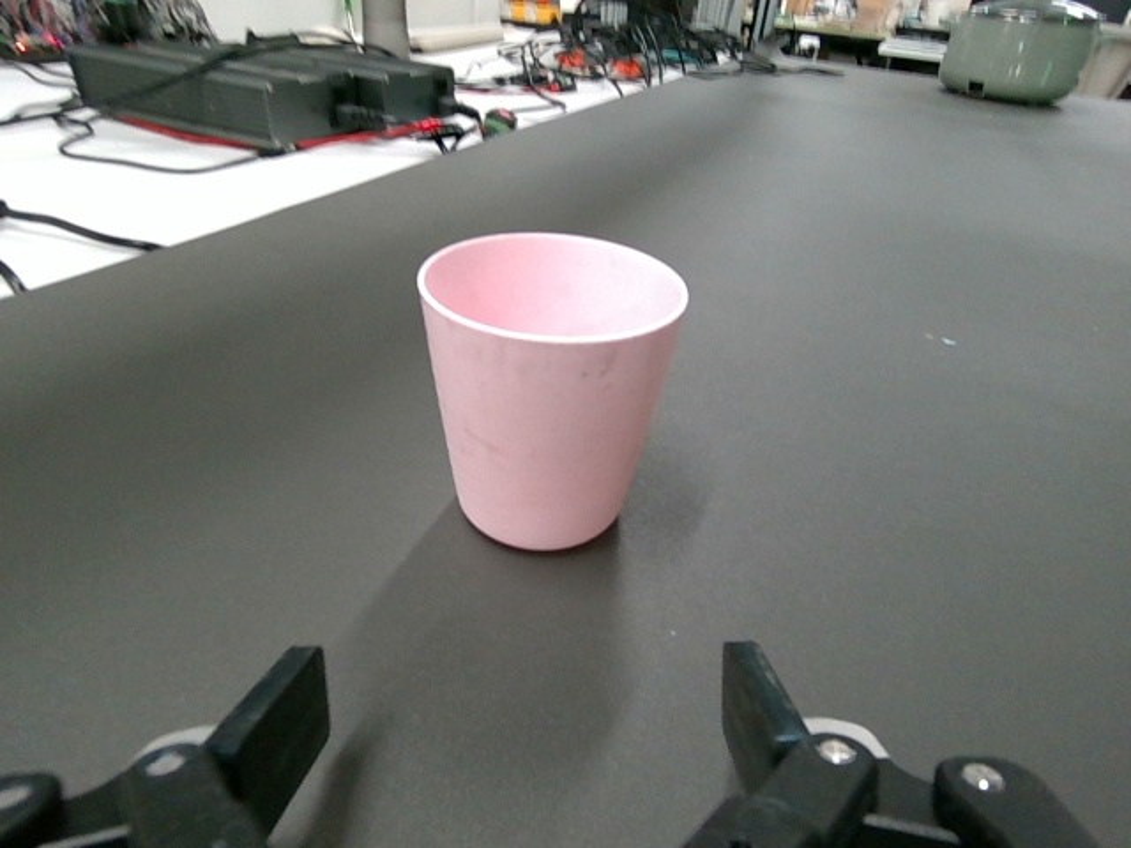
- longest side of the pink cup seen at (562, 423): 0.099 m
